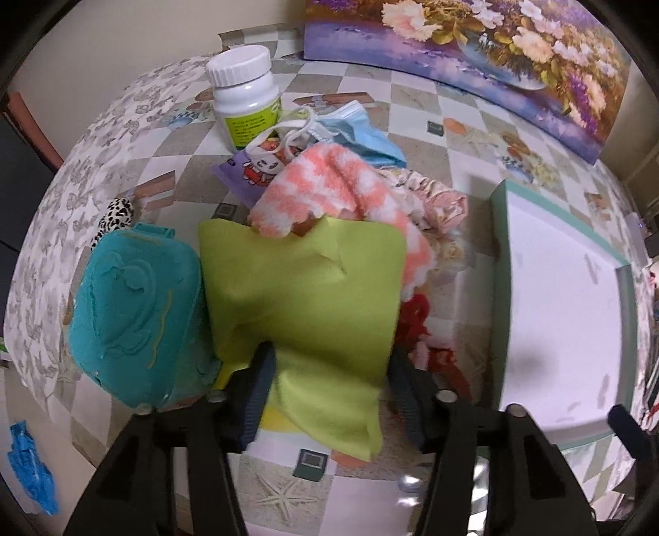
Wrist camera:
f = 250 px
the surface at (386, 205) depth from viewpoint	12 cm.
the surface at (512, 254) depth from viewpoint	18 cm.
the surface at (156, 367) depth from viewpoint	8 cm.
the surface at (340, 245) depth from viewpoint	11 cm.
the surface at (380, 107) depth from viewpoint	24 cm.
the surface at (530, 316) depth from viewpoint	17 cm.
